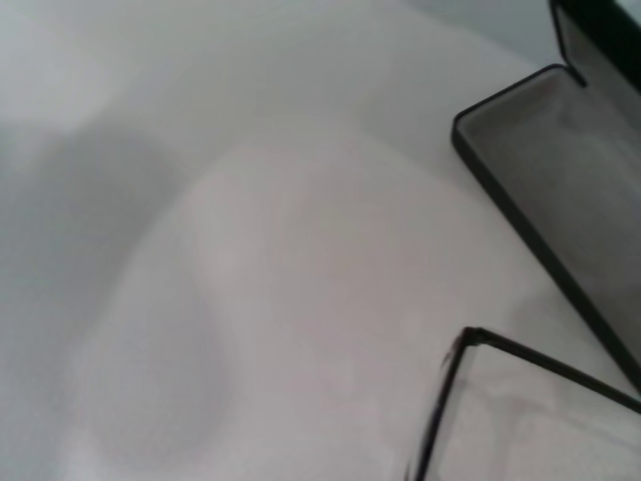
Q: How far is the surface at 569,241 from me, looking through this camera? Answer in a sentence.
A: The z-distance from the camera to the surface at 569,241 is 0.255 m.
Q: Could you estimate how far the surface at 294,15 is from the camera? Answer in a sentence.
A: Relative to the camera, the surface at 294,15 sits at a depth of 0.310 m.
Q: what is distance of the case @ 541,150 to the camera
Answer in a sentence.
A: The scene depth at the case @ 541,150 is 0.270 m.
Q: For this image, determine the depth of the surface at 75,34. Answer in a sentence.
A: The estimated depth of the surface at 75,34 from the camera is 0.315 m.
